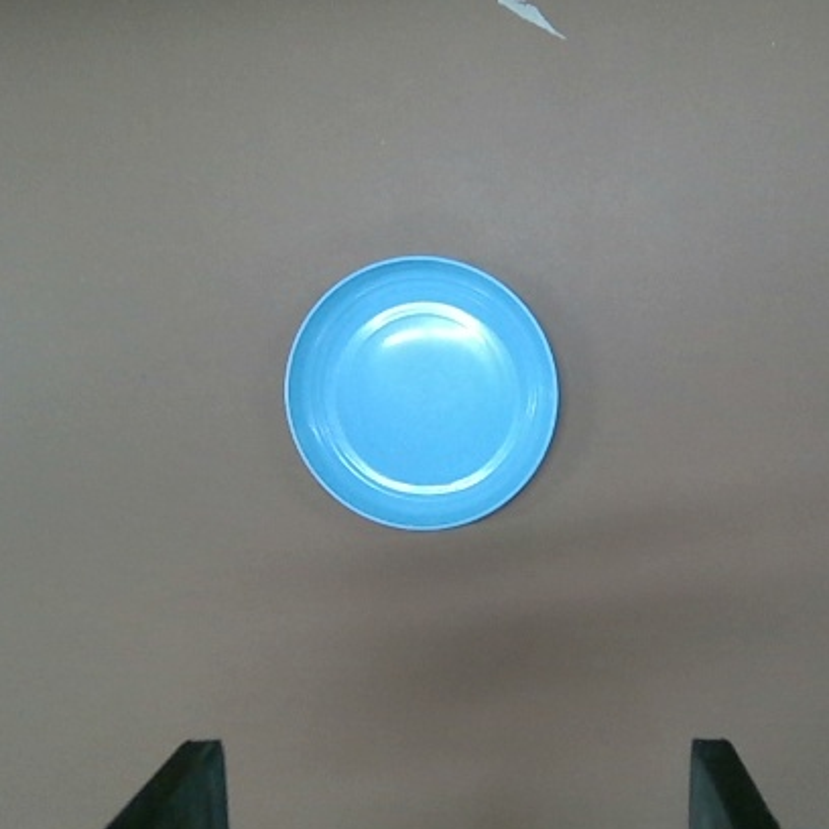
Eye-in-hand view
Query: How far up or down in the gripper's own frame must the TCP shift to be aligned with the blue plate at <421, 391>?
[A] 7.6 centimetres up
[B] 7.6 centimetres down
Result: A
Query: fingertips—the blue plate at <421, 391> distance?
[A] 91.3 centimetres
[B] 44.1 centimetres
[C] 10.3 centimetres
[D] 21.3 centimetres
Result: B
